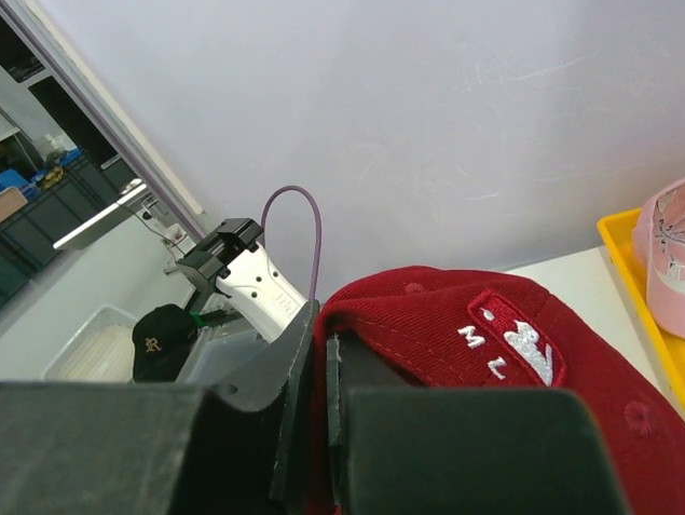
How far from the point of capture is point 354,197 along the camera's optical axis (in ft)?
2.775

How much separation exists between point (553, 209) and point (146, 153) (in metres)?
0.796

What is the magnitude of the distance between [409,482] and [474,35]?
0.726 meters

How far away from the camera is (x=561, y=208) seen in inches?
30.84

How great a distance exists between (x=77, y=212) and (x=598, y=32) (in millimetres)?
2751

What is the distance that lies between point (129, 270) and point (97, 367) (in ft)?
4.414

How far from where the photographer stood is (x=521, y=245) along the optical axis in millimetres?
846

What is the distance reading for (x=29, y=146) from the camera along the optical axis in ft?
8.980

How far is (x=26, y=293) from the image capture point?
2167mm

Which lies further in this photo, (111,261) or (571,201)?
(111,261)

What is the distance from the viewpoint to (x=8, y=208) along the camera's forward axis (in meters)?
2.221

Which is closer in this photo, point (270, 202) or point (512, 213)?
point (512, 213)

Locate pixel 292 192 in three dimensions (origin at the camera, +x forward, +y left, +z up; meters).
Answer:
(0.867, 0.101, 0.132)

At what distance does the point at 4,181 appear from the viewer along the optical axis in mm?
2481

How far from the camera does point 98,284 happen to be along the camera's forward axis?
249.2 centimetres

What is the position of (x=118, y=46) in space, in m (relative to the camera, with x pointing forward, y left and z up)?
(0.739, 0.394, 0.369)

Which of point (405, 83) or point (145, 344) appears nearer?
point (405, 83)

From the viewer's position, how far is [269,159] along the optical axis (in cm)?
82.5

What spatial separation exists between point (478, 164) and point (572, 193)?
180mm

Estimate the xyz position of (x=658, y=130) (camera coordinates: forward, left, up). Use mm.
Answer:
(670, -506, 204)

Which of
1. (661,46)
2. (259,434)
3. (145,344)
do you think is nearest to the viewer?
(259,434)

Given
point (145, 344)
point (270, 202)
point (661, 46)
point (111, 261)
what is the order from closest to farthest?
1. point (661, 46)
2. point (270, 202)
3. point (145, 344)
4. point (111, 261)

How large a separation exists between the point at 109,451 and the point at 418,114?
0.753 meters
